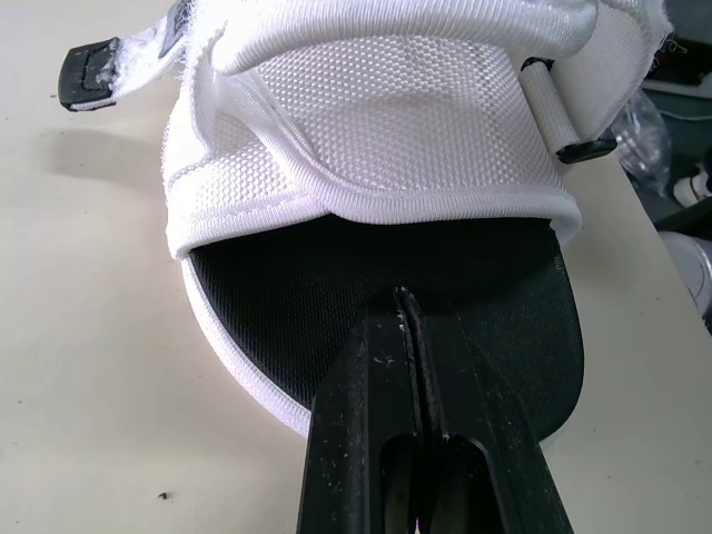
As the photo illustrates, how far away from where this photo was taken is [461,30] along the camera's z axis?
72mm

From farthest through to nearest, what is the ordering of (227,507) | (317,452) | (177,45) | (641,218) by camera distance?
(641,218), (177,45), (227,507), (317,452)

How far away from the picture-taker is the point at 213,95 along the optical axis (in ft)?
0.31

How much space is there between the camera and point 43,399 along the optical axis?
94 millimetres

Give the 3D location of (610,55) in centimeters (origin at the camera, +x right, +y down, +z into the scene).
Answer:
(5.4, -4.5, 9.2)

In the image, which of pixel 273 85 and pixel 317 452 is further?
pixel 273 85

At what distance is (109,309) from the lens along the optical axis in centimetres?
10.6

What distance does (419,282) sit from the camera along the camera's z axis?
0.11m

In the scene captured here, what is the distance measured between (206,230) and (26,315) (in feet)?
0.17

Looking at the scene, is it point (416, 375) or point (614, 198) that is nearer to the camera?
point (416, 375)

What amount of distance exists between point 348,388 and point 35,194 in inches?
4.55

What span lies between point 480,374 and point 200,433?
0.209ft

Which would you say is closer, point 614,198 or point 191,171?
point 191,171

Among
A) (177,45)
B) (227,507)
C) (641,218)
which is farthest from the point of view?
(641,218)

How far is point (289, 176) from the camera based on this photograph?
0.09 meters

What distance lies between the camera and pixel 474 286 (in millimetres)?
108

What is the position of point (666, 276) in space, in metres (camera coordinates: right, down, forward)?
(0.109, 0.004, 0.153)

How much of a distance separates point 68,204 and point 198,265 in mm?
52

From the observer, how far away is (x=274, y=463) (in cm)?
9.3

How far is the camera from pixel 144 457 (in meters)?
0.09

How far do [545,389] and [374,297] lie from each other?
0.05 m

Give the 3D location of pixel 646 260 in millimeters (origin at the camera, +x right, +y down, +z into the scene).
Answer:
(104, -2, 156)
